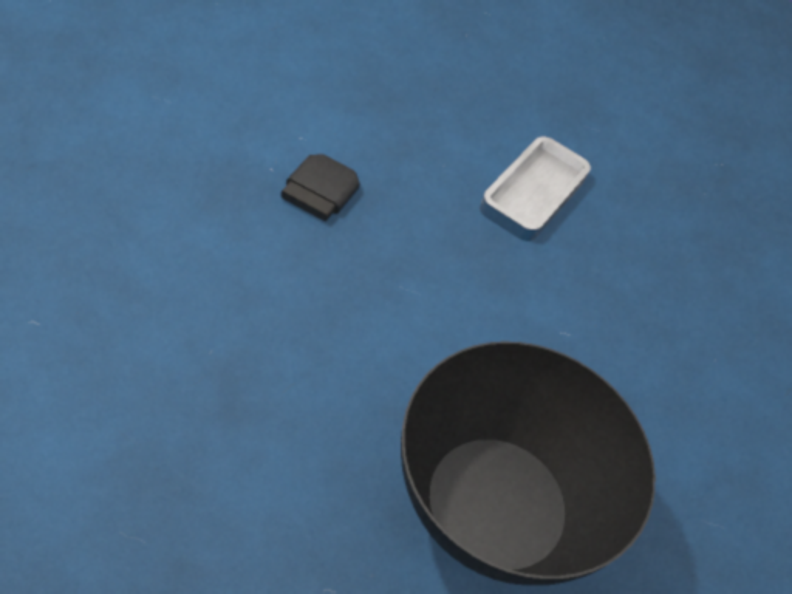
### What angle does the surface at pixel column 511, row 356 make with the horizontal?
79 degrees.

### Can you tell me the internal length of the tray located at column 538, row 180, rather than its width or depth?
74 mm.

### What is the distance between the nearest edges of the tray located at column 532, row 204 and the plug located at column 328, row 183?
78 mm.

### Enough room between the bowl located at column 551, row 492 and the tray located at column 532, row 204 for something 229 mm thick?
No.

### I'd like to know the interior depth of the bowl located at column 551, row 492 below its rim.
56 mm.

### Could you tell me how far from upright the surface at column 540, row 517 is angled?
90 degrees.

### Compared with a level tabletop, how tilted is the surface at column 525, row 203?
0 degrees.

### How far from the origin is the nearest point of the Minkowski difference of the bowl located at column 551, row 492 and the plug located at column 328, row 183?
147 mm.

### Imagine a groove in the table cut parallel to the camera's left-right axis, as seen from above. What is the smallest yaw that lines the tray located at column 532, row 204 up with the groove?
55 degrees.

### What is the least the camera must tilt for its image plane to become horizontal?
38 degrees.

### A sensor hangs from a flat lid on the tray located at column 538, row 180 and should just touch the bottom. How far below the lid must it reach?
8 mm.

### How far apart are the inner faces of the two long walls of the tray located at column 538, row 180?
34 mm.

